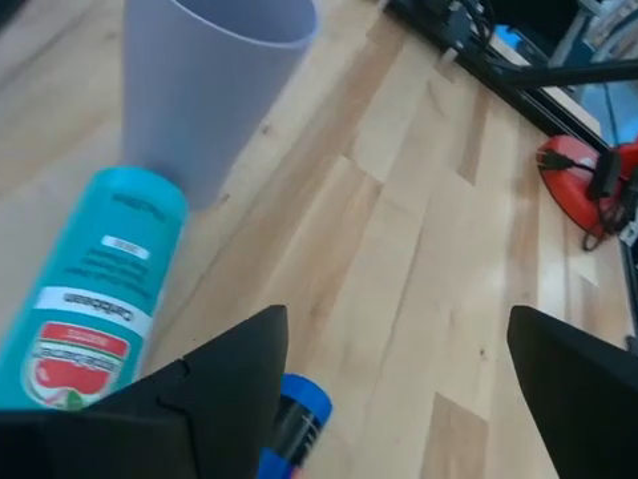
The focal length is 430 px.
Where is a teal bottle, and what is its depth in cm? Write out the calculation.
Location: (73, 319)
Edge pixels: (39, 275), (148, 334)
Apparent size = √((148 − 39)² + (334 − 275)²) = 124 px
Actual size ≈ 4.7 cm
Depth = focal length × actual size / apparent size = 430 × 4.7 / 124 = 16.3 cm
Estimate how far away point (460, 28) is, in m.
0.550
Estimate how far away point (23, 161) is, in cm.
22.0
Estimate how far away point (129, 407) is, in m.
0.057
